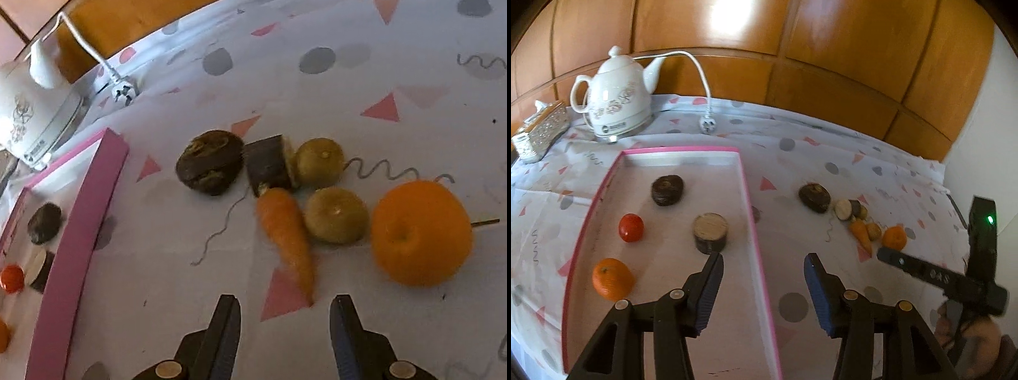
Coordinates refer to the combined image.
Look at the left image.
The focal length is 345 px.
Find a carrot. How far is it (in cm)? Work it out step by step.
Pixel: (290, 241)
Edge pixels: (266, 190), (315, 287)
Span in the image = sqrt((315 - 266)^2 + (287 - 190)^2) = 109 px
Physical span: about 5.2 cm
Distance from the camera = focal length * physical span / span in the image = 345 * 5.2 / 109 = 16.5 cm
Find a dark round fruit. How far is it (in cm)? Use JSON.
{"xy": [209, 161], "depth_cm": 20.3}
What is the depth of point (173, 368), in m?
0.08
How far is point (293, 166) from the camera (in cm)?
17.3
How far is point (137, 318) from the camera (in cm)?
18.1
